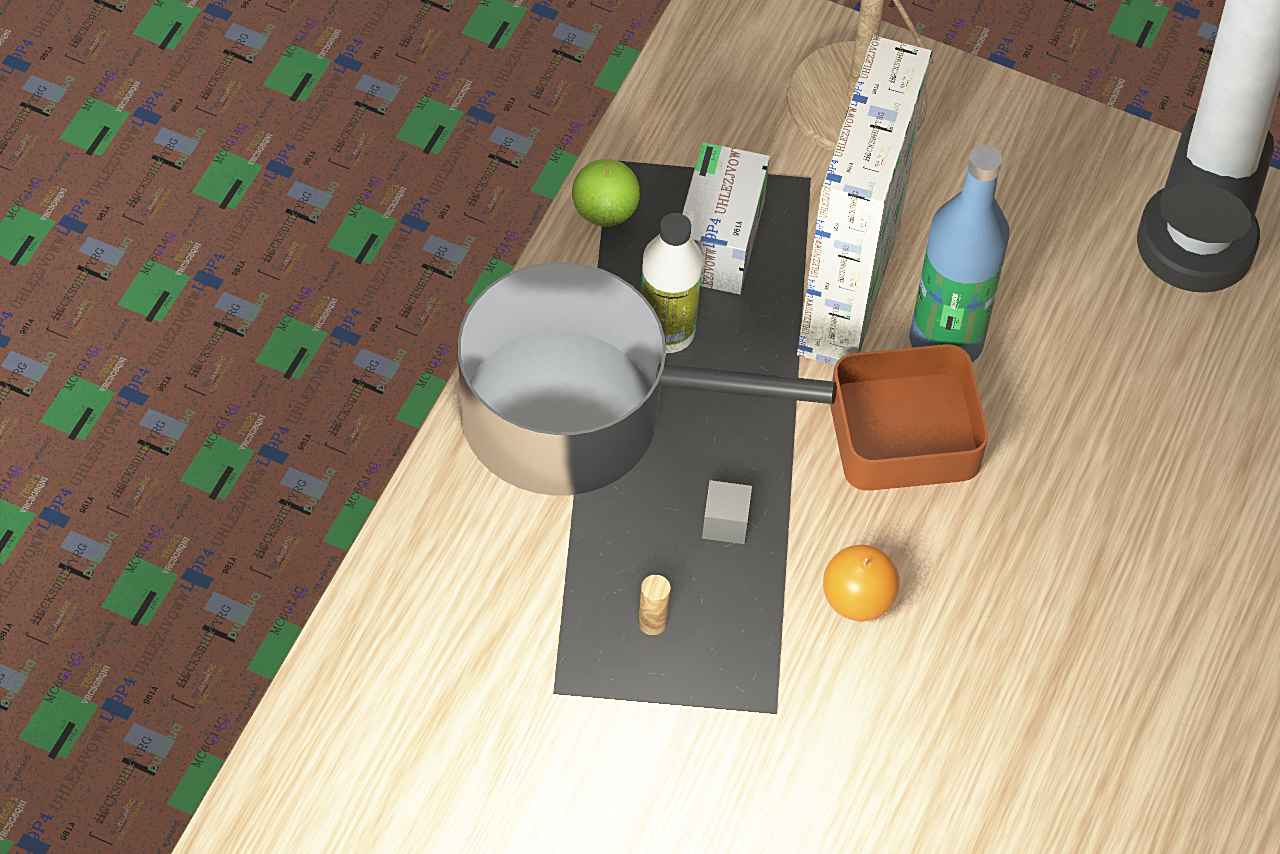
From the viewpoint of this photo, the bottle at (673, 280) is 327cm away.
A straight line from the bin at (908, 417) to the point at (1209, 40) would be 132cm long.
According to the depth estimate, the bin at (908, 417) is 335cm from the camera.
